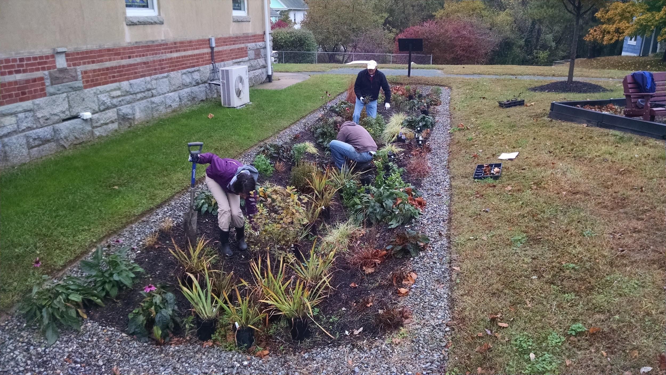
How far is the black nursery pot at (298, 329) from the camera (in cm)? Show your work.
Opposite edges: (298, 318), (298, 340)
Actual size ≈ 19.3 cm
Size in pixels = 340 - 318 = 22 px
Focal length ≈ 480 px
Distance = focal length × actual size / size in pixels = 480 × 19.3 / 22 = 421.1 cm
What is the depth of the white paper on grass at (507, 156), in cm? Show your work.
Opposite edges: (498, 156), (517, 155)
Actual size ≈ 31.1 cm
Size in pixels = √((517 - 498)² + (156 - 155)²) = 19 px
Distance = focal length × actual size / size in pixels = 480 × 31.1 / 19 = 785.7 cm
